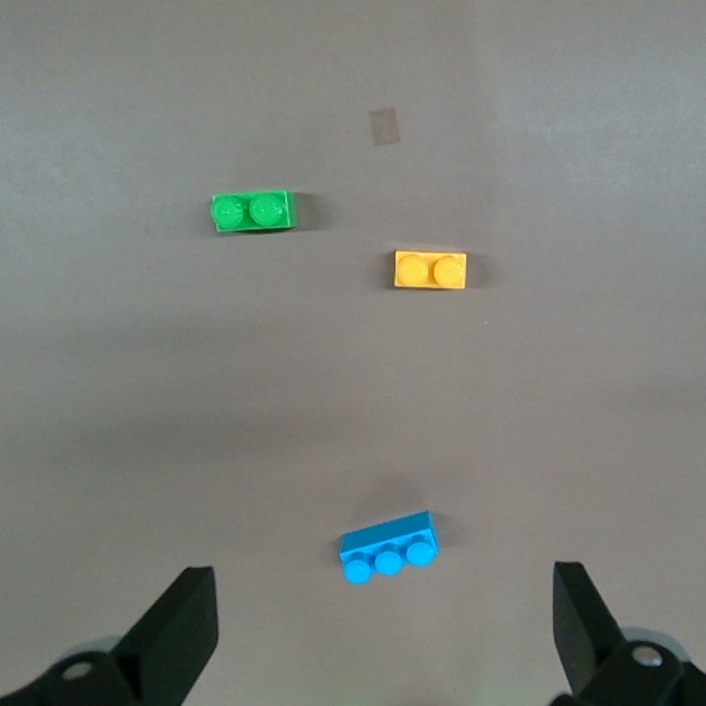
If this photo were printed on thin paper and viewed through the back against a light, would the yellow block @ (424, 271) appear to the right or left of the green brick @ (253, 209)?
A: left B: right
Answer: A
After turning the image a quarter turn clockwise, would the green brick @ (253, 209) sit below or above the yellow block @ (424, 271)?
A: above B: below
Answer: A
